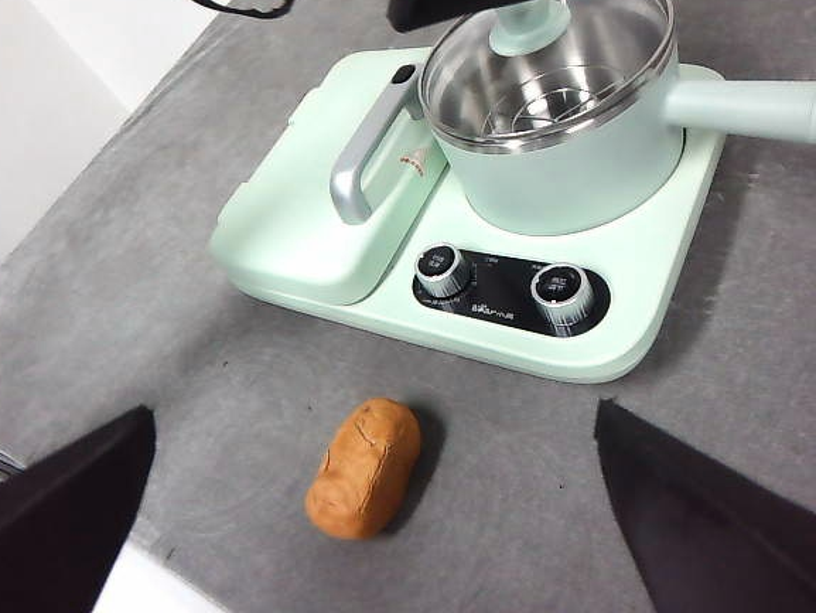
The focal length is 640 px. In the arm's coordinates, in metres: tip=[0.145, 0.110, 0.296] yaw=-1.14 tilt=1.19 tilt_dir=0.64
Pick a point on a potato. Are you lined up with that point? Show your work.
Potato: pixel (355, 496)
Spot straight below the gripper: below the image
Offset right in the image ≈ -0.128 m
Offset up in the image ≈ 0.104 m
Image right, in the arm's axes = (cos(yaw), sin(yaw)) = (cos(-1.14), sin(-1.14)) = (0.418, -0.909)
Image up, in the arm's axes = (-sin(yaw), cos(yaw)) = (0.909, 0.418)
Move = offset right * image right + offset up * image up = -0.128 * (0.418, -0.909) + 0.104 * (0.909, 0.418) = (0.041, 0.160) m
Target = tip + move = (0.145, 0.110) + (0.041, 0.160) = (0.186, 0.270) m
Length of the move = sqrt(0.041^2 + 0.160^2) = 0.165 m
Lined up (within 0.02 m)? 0.165 >= 0.02, so no
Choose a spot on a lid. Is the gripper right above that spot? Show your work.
Lid: pixel (522, 75)
Spot straight below the gripper: below the image
Offset right in the image ≈ 0.037 m
Offset up in the image ≈ 0.306 m
Image right, in the arm's axes = (cos(yaw), sin(yaw)) = (cos(-1.14), sin(-1.14)) = (0.418, -0.909)
Image up, in the arm's axes = (-sin(yaw), cos(yaw)) = (0.909, 0.418)
Move = offset right * image right + offset up * image up = 0.037 * (0.418, -0.909) + 0.306 * (0.909, 0.418) = (0.294, 0.094) m
Target = tip + move = (0.145, 0.110) + (0.294, 0.094) = (0.439, 0.204) m
Length of the move = sqrt(0.294^2 + 0.094^2) = 0.309 m
Lined up (within 0.02 m)? 0.309 >= 0.02, so no
